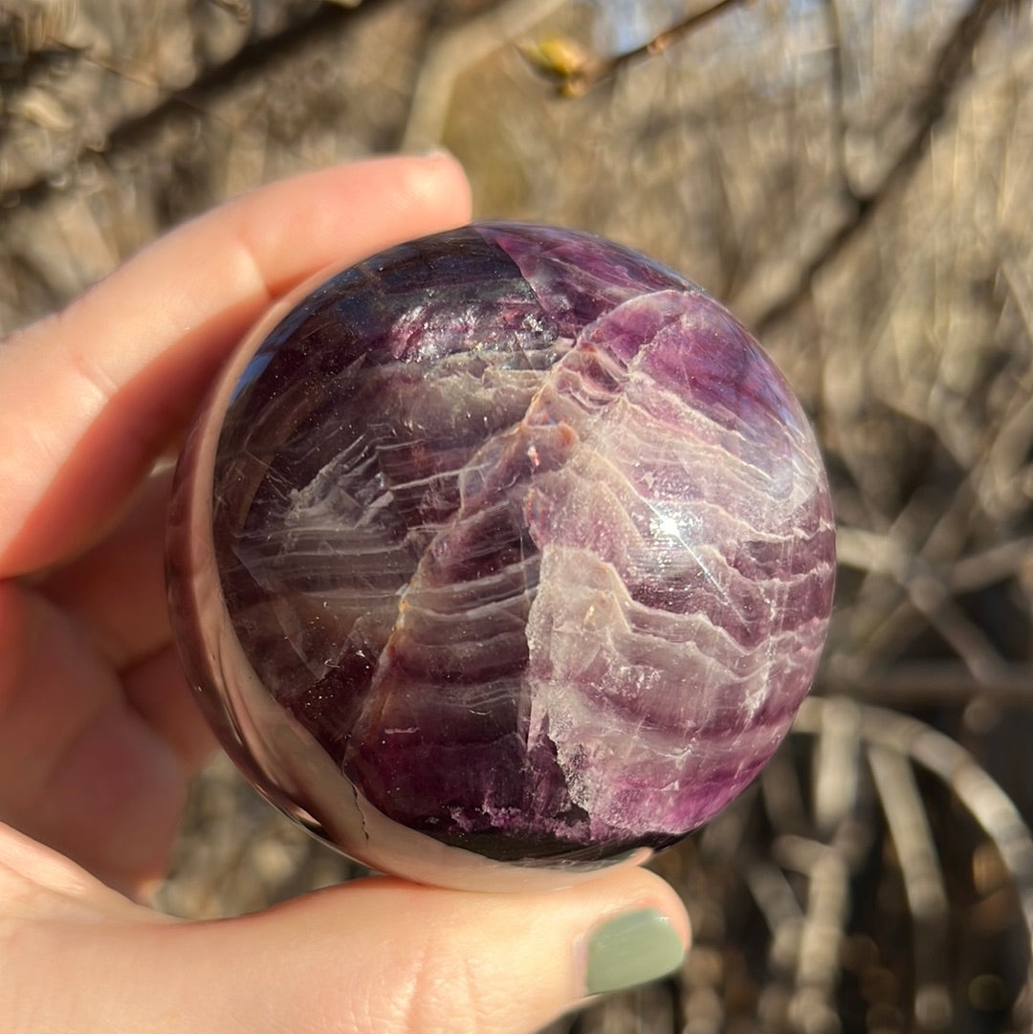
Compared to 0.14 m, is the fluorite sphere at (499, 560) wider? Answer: nope
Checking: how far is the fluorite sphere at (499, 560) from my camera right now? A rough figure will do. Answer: 0.15 m
